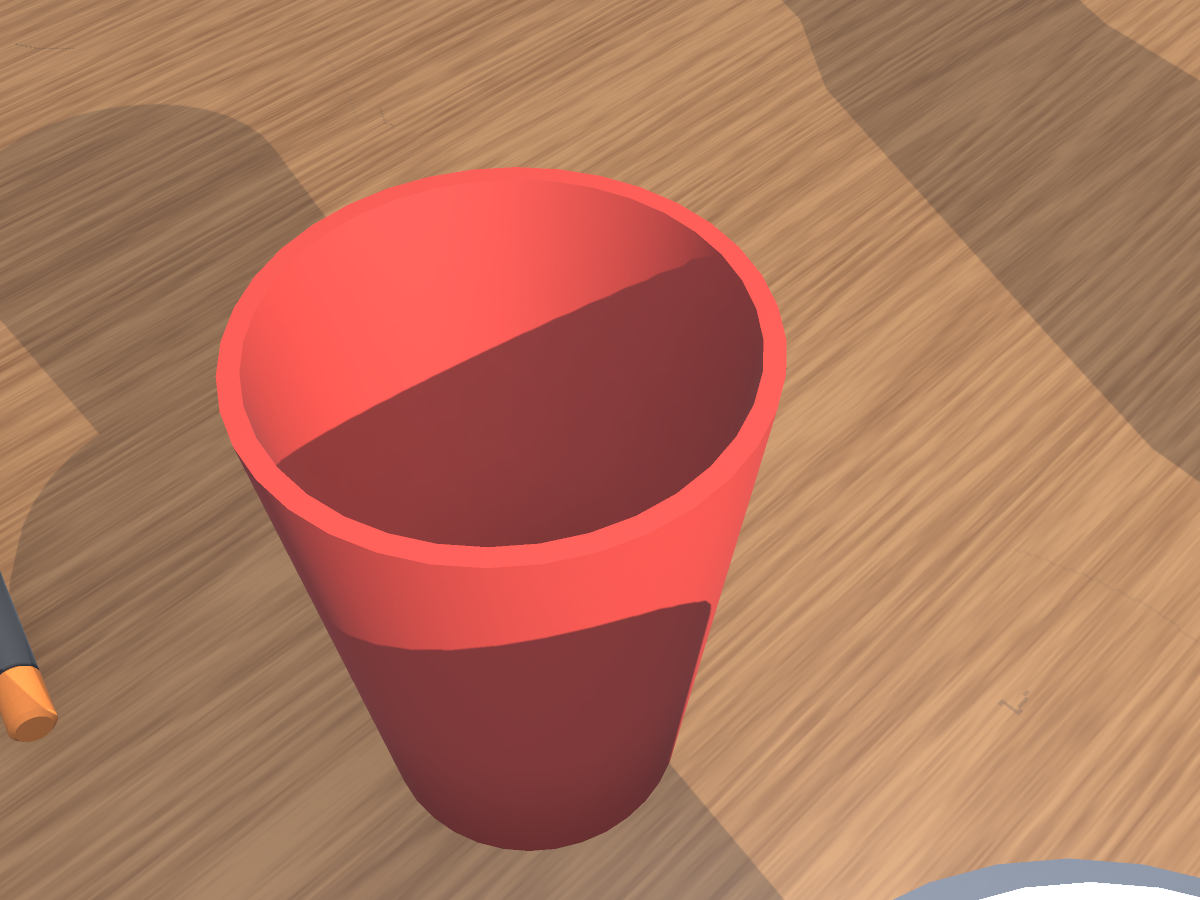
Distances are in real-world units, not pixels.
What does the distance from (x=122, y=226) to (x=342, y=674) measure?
15.0cm

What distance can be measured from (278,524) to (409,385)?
0.054 meters

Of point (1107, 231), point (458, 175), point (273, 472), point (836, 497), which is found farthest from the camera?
point (1107, 231)

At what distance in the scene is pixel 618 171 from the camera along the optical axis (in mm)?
362

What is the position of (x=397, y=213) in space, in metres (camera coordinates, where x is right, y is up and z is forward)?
(-0.030, 0.035, 0.204)

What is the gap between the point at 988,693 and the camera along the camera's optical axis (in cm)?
25.7

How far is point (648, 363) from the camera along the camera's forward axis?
21.9cm

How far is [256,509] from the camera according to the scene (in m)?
0.287

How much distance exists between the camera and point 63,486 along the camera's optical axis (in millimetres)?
292

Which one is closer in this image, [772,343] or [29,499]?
[772,343]

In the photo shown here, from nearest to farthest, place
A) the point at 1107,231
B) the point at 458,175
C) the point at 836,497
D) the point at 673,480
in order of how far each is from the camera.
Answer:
the point at 458,175 → the point at 673,480 → the point at 836,497 → the point at 1107,231

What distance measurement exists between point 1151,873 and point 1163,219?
0.262 metres

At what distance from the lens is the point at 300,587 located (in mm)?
274

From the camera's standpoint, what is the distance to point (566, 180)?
205 mm

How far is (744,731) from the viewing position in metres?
0.252

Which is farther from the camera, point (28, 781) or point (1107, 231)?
point (1107, 231)

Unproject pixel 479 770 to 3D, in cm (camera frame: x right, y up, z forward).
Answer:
(-1.8, -4.8, 20.9)

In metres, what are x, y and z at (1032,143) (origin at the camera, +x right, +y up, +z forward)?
(0.115, 0.081, 0.368)

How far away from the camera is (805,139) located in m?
0.370

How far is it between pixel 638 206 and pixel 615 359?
1.16 inches

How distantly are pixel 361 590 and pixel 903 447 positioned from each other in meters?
0.158

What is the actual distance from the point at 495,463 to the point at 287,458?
53 millimetres

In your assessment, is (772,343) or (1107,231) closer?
(772,343)
